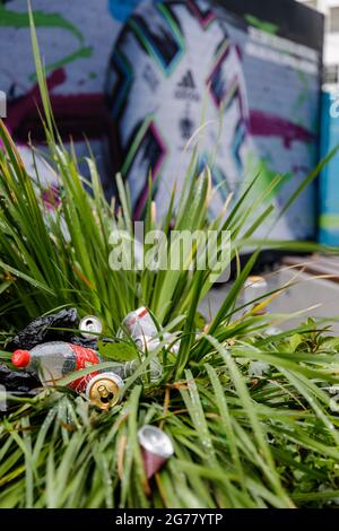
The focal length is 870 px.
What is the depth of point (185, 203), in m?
1.918
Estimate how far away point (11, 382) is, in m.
1.548
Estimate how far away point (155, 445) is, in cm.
131.2
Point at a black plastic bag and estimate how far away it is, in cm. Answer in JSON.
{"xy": [46, 330], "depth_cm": 161.8}
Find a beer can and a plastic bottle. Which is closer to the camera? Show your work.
Beer can: at (154, 449), depth ≈ 130.5 cm
Plastic bottle: at (57, 363), depth ≈ 158.2 cm
Comparison: 130.5 < 158.2
Closer to the camera: beer can
